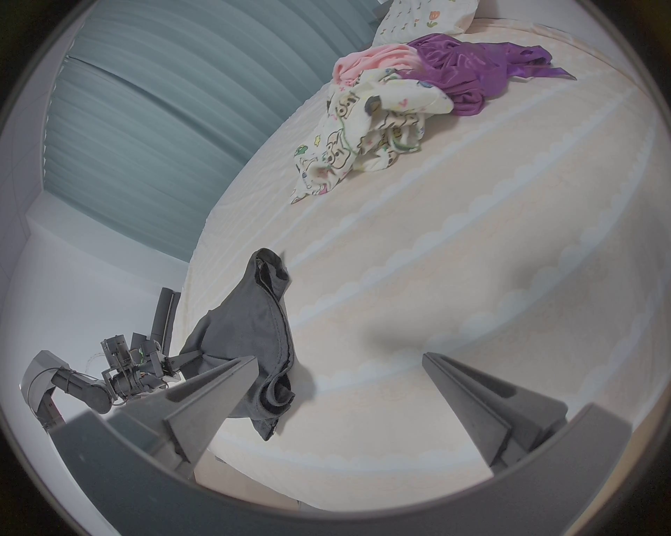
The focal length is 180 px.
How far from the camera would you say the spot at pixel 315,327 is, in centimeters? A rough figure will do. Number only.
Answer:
19
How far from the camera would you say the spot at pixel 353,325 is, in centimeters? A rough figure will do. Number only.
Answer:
16
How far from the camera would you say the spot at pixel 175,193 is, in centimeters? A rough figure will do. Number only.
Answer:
134
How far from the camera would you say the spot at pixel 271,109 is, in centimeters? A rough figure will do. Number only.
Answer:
103
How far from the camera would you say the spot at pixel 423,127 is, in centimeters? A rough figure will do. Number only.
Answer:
16
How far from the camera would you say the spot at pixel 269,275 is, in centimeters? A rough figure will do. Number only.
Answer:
24
